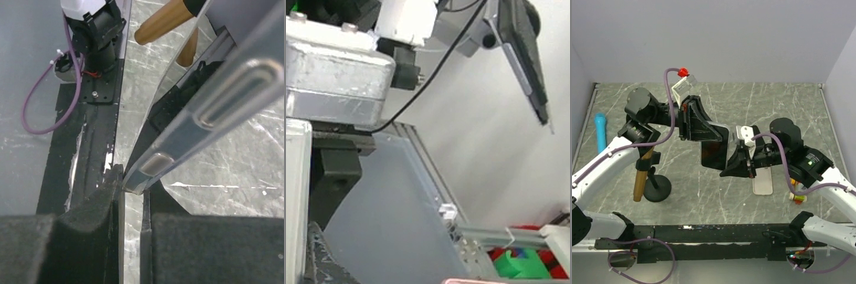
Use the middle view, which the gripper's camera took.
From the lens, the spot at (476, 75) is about 4.3 feet away.
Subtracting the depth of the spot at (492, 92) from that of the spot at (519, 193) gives 2.0 feet.
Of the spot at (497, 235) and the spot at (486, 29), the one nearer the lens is the spot at (486, 29).
